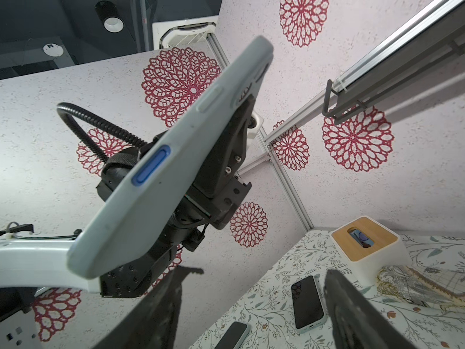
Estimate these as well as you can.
Tell me the sideways distance I'd have to cover to line up with the phone at pixel (310, 314). Use mm. Reply in plain English.
Answer:
Maybe 124 mm to the right.
I want to know how far the phone at pixel (310, 314) is from the camera. Use mm. Reply in plain English.
Answer:
About 443 mm from the camera.
From the hand camera, give the phone at pixel (310, 314)'s vertical offset from the gripper centerline. Use mm. Reply in plain English.
Answer:
Go 383 mm down.
